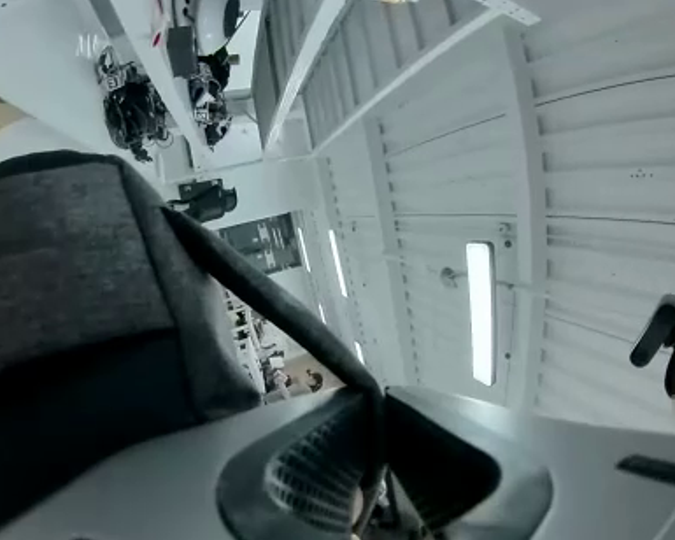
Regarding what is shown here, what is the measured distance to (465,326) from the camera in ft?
7.755

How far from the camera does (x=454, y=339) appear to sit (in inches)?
101.54

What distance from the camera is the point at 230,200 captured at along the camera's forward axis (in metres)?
2.450

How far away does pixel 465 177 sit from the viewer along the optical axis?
188.8cm

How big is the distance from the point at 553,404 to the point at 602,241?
4.464 feet

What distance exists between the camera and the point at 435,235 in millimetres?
2446

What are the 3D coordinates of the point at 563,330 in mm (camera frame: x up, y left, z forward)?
(-428, -1508, 1380)

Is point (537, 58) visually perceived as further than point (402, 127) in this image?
No

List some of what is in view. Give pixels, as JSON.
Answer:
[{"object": "thin dark strap", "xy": [263, 311]}]

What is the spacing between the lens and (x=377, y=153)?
2.856 m

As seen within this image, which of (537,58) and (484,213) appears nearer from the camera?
(537,58)

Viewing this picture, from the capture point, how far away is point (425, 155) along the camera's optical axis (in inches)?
88.73

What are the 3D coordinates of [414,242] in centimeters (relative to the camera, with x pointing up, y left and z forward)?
(30.3, -85.0, 282.0)

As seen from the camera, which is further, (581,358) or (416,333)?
(416,333)

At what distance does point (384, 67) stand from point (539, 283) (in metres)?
1.548

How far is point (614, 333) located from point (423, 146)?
6.997 feet

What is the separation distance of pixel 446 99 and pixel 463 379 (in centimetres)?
280.2

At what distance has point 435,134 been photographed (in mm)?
2039
